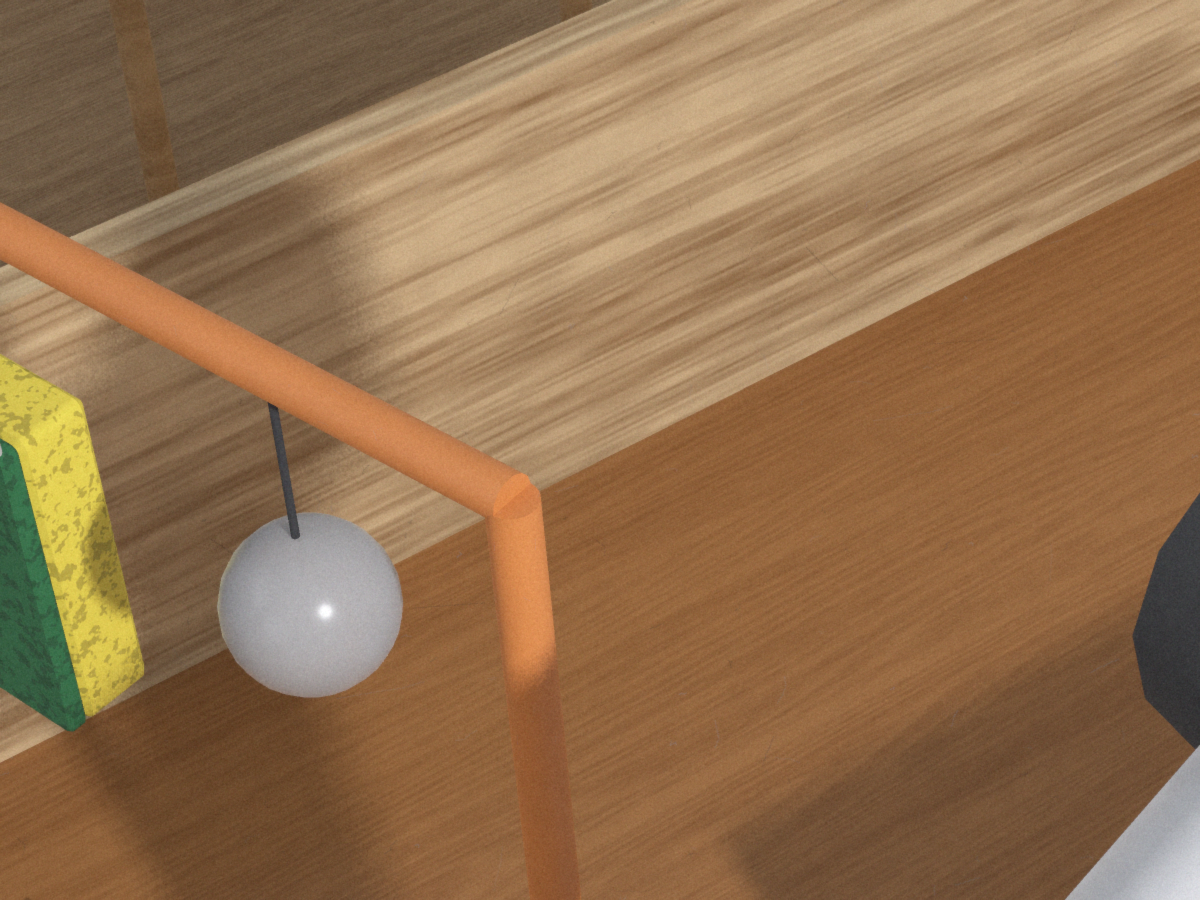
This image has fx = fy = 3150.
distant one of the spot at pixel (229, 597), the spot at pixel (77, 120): the spot at pixel (77, 120)
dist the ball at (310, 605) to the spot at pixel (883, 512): 2 ft
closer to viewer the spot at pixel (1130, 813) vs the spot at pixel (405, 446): the spot at pixel (405, 446)
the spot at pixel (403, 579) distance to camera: 4 ft
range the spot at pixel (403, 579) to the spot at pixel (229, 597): 2 ft
